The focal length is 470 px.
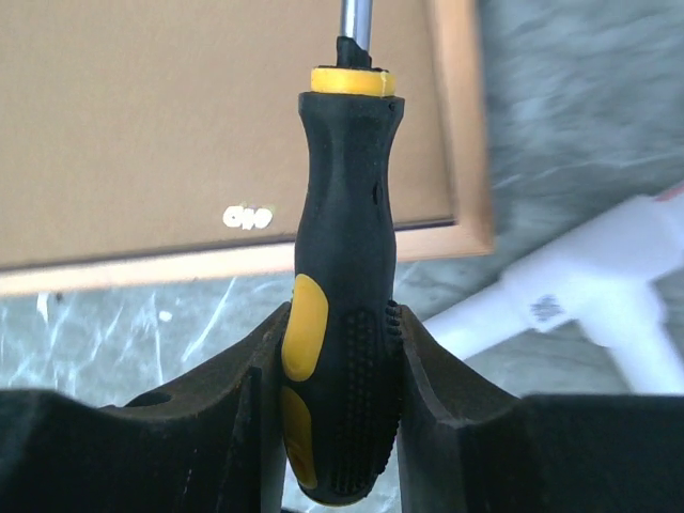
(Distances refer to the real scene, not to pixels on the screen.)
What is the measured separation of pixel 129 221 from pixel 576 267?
0.23 m

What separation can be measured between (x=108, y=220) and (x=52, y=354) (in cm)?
12.2

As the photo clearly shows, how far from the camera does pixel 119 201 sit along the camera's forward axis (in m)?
0.26

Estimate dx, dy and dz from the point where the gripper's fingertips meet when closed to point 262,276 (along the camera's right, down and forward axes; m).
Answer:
(-0.045, -0.007, 0.110)

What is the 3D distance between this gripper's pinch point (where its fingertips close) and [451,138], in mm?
94

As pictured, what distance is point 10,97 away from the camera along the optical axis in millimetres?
250

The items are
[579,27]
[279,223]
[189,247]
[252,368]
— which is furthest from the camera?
[189,247]

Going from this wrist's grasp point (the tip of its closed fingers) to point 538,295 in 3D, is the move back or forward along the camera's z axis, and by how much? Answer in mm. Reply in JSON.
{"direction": "forward", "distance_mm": 44}

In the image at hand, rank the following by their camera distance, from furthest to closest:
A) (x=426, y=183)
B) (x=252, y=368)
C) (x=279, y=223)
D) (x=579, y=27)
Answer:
(x=279, y=223)
(x=426, y=183)
(x=579, y=27)
(x=252, y=368)

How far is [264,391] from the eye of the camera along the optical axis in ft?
0.32

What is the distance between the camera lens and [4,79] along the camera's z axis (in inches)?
9.72

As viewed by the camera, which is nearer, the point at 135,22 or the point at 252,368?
the point at 252,368

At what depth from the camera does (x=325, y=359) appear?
104 millimetres

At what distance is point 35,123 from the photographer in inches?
9.96

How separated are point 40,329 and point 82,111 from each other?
15.8 cm

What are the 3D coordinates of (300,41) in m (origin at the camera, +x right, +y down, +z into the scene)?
(-0.018, -0.094, 0.203)

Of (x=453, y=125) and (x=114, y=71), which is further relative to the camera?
(x=114, y=71)

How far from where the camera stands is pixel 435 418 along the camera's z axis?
60 millimetres

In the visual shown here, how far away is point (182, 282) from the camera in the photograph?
27.4 cm

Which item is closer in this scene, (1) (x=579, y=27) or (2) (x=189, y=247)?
(1) (x=579, y=27)

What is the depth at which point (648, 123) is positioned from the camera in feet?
0.61

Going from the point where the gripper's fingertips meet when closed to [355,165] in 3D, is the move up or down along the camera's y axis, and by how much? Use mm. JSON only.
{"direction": "up", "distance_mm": 38}

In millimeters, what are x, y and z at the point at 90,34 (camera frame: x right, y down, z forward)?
(-120, -106, 224)

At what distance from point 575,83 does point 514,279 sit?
0.09m

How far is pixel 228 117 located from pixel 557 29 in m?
0.15

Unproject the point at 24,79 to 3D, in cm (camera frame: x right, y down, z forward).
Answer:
(-16.4, -9.1, 24.4)

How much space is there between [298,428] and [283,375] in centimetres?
1.3
